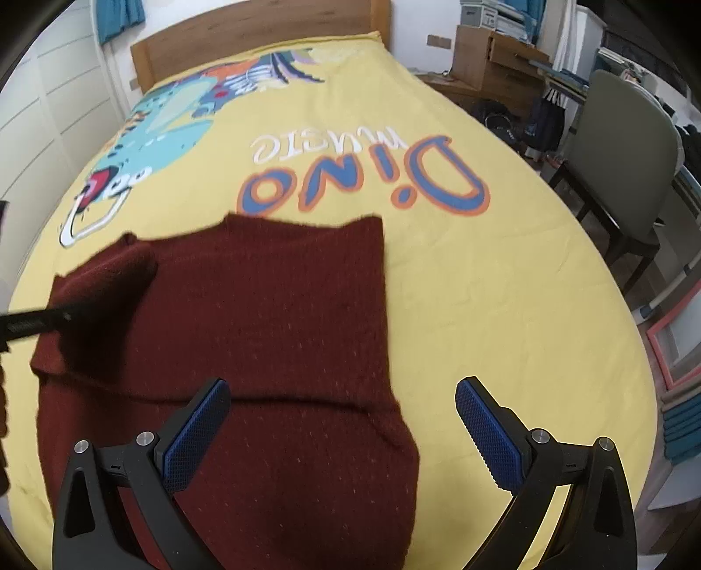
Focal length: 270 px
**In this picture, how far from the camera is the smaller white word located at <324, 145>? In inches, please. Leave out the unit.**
15.9

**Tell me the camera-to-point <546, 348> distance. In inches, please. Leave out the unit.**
8.5

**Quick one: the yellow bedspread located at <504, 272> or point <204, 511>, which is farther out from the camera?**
yellow bedspread located at <504, 272>

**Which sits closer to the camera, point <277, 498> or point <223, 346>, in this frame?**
point <277, 498>

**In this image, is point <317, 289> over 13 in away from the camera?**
no

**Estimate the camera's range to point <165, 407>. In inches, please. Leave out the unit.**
7.6

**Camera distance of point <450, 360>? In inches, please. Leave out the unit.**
8.5

